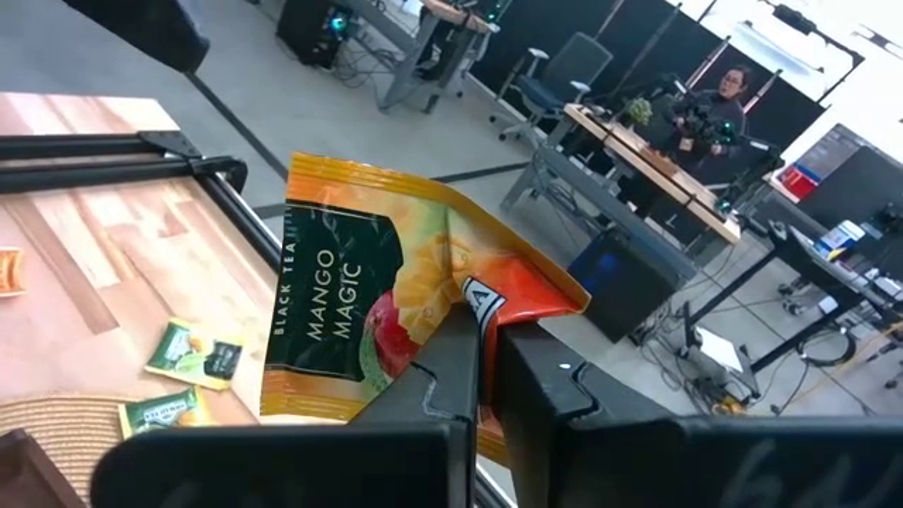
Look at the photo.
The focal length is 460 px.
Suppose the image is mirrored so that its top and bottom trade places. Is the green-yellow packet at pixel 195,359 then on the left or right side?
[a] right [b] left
[b] left
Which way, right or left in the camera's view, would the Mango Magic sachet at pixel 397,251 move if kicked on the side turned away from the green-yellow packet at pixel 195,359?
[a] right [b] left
[b] left
